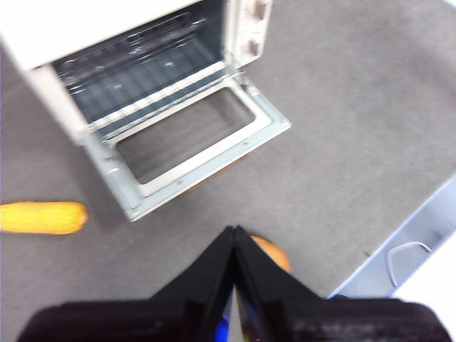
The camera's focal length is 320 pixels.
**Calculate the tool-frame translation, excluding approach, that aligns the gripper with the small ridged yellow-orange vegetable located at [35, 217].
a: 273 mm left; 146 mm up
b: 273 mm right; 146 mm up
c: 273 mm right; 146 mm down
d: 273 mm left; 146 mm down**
d

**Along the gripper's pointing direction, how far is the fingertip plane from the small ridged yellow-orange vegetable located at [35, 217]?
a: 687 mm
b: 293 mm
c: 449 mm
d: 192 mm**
b

